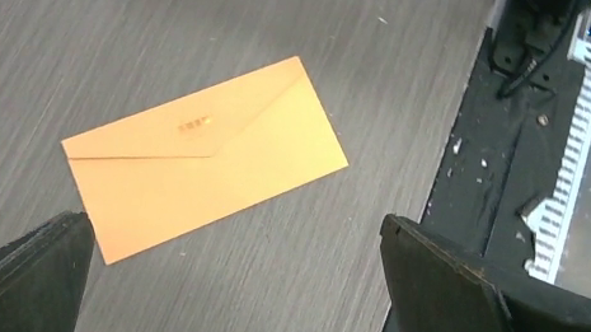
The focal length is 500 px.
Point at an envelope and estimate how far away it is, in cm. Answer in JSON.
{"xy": [176, 167], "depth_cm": 41.8}
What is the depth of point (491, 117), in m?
0.460
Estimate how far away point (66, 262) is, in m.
0.127
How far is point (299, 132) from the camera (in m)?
0.436
